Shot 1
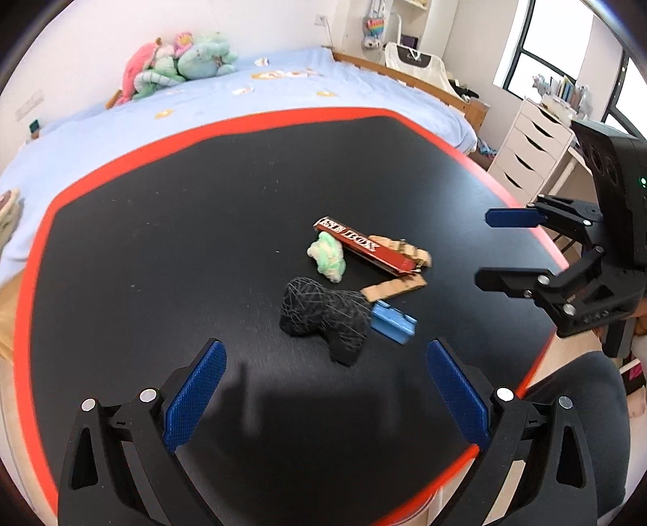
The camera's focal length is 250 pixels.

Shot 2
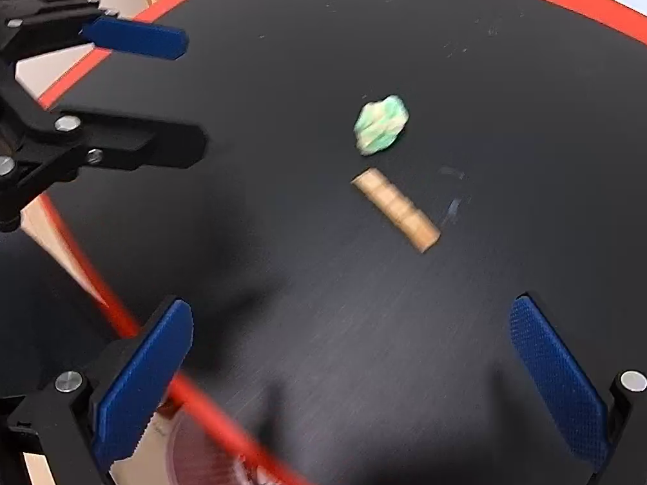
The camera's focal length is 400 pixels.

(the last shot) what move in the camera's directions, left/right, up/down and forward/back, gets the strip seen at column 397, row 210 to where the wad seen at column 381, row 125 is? Left by 1 centimeter, then up by 5 centimeters, then forward by 2 centimeters
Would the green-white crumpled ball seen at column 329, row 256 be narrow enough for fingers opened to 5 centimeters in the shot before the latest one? Yes
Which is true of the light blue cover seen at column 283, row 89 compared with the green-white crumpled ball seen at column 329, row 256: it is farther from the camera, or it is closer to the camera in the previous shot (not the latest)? Farther
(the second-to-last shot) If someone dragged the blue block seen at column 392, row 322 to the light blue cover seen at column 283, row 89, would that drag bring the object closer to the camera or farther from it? Farther
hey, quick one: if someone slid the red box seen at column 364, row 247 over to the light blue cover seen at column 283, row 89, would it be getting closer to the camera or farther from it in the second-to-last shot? Farther
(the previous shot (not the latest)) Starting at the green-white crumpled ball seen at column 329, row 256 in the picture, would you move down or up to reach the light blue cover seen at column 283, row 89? Up
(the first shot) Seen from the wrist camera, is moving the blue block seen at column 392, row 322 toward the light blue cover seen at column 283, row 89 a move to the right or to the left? Left
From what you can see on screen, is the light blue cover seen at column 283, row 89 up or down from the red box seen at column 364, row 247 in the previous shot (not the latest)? Up
